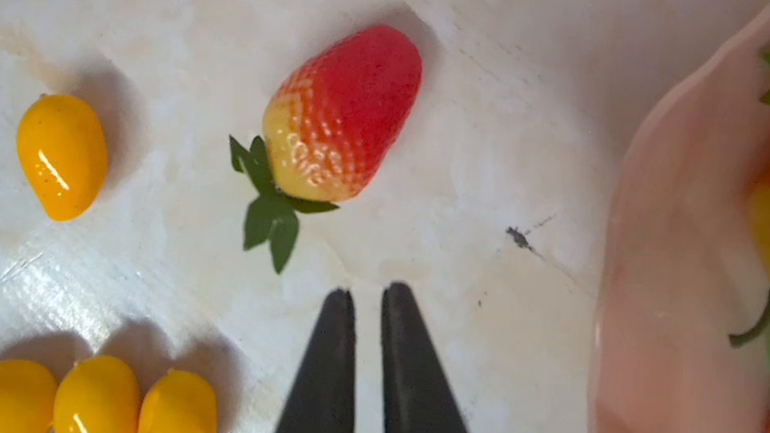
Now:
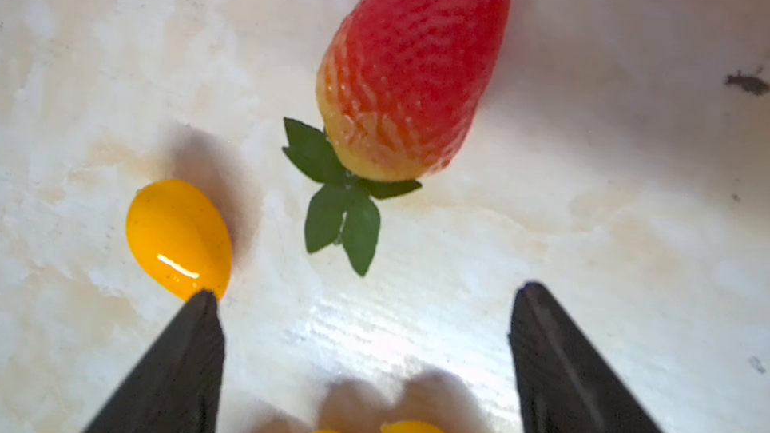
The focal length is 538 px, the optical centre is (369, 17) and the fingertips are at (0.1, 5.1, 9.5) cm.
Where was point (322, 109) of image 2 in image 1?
[268, 124]
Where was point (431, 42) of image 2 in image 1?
[369, 114]
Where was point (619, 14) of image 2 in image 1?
[469, 157]
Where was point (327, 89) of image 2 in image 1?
[289, 117]
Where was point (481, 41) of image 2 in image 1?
[387, 128]
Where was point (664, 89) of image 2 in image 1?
[471, 217]
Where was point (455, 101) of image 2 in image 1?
[368, 164]
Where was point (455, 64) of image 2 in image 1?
[374, 137]
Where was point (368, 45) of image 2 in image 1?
[332, 95]
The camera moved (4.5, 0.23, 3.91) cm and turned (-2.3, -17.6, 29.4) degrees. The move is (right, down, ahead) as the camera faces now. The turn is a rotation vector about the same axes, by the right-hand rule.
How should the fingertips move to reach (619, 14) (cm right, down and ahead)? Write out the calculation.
Same point in image 1: (469, 157)
Lens distortion: small, but non-square pixels can throw off triangulation
Estimated depth ≈ 13.4 cm
Right of the camera = (x - centre x) × depth / focal length = (619 - 369) × 13.4 / 538 = 6.2 cm
Down from the camera = (y - centre y) × depth / focal length = (14 - 17) × 13.4 / 538 = -0.1 cm
From the fingertips = (right, down, depth) - fingertips = (6.2, -0.1, 13.4) - (0.1, 5.1, 9.5) = (6.1, -5.2, 3.9) cm
Would the fingertips close on that exact spot? no
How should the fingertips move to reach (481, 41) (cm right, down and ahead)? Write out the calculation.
Same point in image 1: (387, 128)
Lens distortion: small
Without the rotation = (387, 128) rotated by (2.3, 17.6, -29.4) degrees = (603, 46)
Shift in x = 603 - 481 = 122 px
Pixels from centre = 603 - 369 = 234 px
Depth = (focal length × move right - pixels from centre × move ahead) / shift = (538 × 4.5 - 234 × 3.91) / 122 = (2421 - 914.94) / 122 = 1506.06 / 122 = 12.3 cm
Right of the camera = (x - centre x) × depth / focal length = (481 - 369) × 12.3 / 538 = 2.6 cm
Down from the camera = (y - centre y) × depth / focal length = (41 - 17) × 12.3 / 538 = 0.5 cm
From the fingertips = (right, down, depth) - fingertips = (2.6, 0.5, 12.3) - (0.1, 5.1, 9.5) = (2.5, -4.6, 2.8) cm
Would the fingertips close on that exact spot? no
